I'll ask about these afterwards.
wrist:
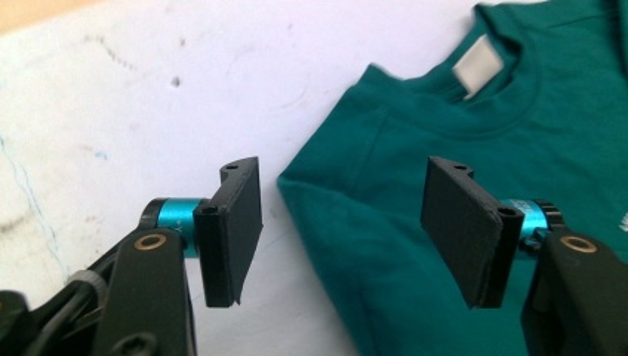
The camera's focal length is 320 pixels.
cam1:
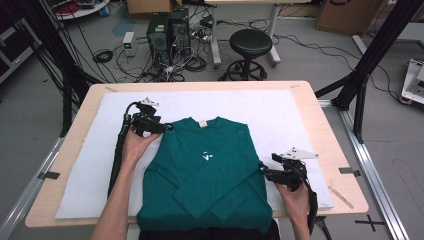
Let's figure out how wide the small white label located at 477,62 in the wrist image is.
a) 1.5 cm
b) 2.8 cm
b
